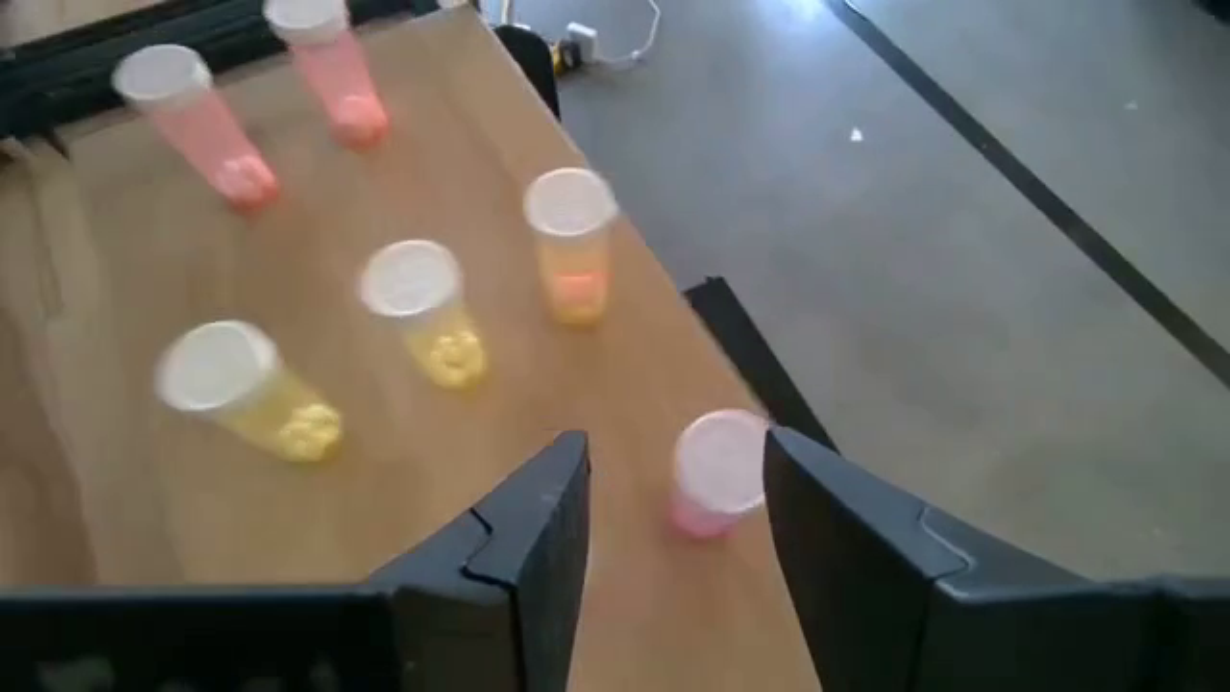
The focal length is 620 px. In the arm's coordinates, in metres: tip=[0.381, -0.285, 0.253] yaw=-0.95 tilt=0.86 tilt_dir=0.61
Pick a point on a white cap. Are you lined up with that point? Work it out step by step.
White cap: at (220, 364)
Where the gripper would land, going straight down: (653, 560)
Error right in the picture ≈ -0.122 m
Error up in the picture ≈ 0.039 m
Picture right, in the arm's axes = (cos(yaw), sin(yaw)) = (cos(-0.95), sin(-0.95)) = (0.582, -0.813)
Picture up, in the arm's axes = (-sin(yaw), cos(yaw)) = (0.813, 0.582)
Move = error right × picture right + error up × picture up = -0.122 × (0.582, -0.813) + 0.039 × (0.813, 0.582) = (-0.039, 0.122) m
Target = tip + move = (0.381, -0.285) + (-0.039, 0.122) = (0.342, -0.163) m
Distance to move = √((-0.039)² + 0.122²) = 0.128 m
Lined up (within 0.02 m)? 0.128 ≥ 0.02, so no
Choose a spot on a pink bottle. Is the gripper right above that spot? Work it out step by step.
Pink bottle: at (160, 79)
Where the gripper would land, going straight down: (653, 560)
Error right in the picture ≈ -0.171 m
Error up in the picture ≈ 0.143 m
Picture right, in the arm's axes = (cos(yaw), sin(yaw)) = (cos(-0.95), sin(-0.95)) = (0.582, -0.813)
Picture up, in the arm's axes = (-sin(yaw), cos(yaw)) = (0.813, 0.582)
Move = error right × picture right + error up × picture up = -0.171 × (0.582, -0.813) + 0.143 × (0.813, 0.582) = (0.017, 0.222) m
Target = tip + move = (0.381, -0.285) + (0.017, 0.222) = (0.398, -0.063) m
Distance to move = √(0.017² + 0.222²) = 0.223 m
Lined up (within 0.02 m)? 0.223 ≥ 0.02, so no
